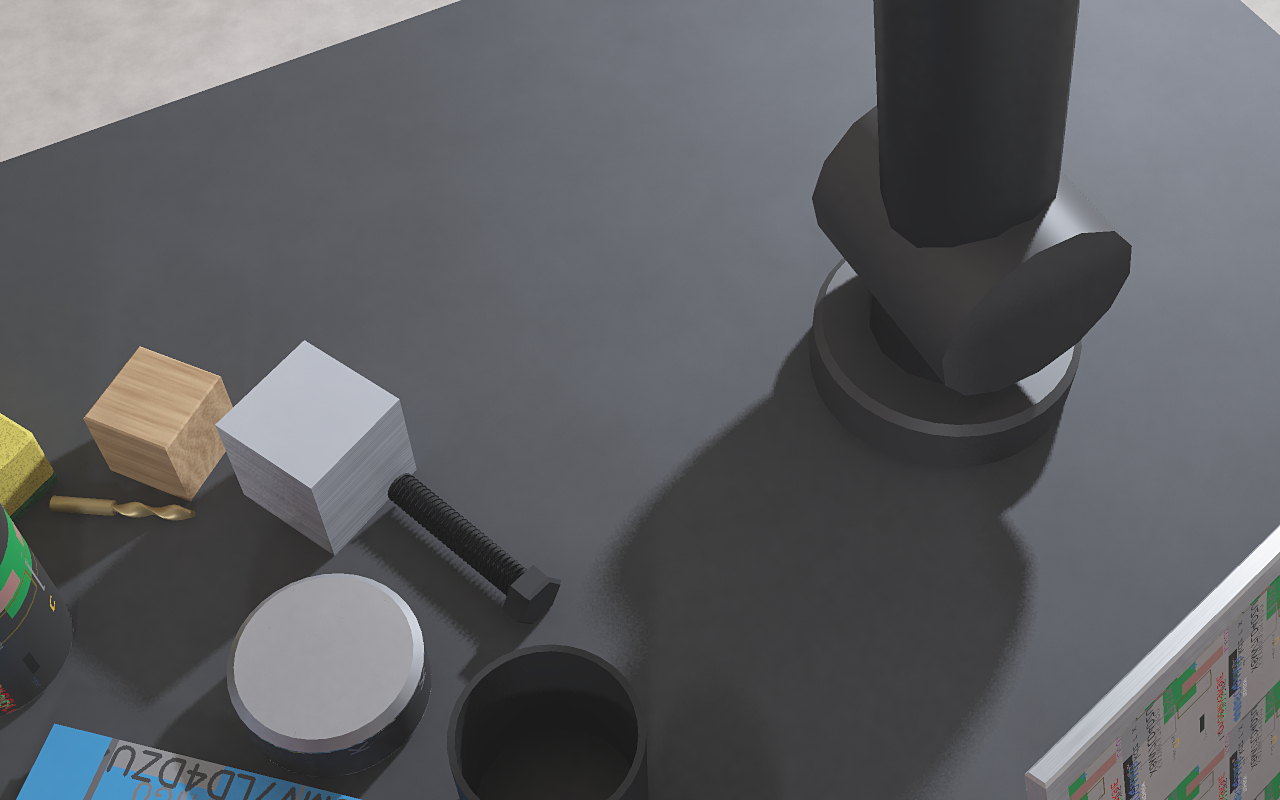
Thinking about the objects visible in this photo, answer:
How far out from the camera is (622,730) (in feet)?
2.165

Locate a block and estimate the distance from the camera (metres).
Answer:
(161, 423), 0.738 metres

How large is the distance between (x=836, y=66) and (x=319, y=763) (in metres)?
0.508

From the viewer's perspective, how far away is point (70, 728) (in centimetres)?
68.4

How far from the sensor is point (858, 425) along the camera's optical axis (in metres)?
0.769

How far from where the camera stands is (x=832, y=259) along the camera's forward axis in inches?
33.44

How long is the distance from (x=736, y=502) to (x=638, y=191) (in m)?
0.209

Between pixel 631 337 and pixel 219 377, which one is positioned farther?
pixel 631 337

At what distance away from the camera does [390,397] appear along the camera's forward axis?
72.8 centimetres

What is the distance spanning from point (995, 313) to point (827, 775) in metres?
0.211

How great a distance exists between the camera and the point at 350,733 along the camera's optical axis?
2.163ft

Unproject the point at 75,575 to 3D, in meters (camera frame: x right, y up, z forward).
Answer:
(-0.266, -0.083, 0.745)

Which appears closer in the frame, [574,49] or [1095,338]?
[1095,338]

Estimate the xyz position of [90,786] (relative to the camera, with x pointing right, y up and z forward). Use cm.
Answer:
(-23.2, -16.3, 66.9)

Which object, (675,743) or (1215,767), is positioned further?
(675,743)

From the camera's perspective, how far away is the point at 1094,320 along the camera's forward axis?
2.393ft

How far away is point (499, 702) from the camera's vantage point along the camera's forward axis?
0.651m

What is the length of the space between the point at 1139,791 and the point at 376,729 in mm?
315

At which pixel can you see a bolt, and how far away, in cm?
[478,551], 72.7 cm
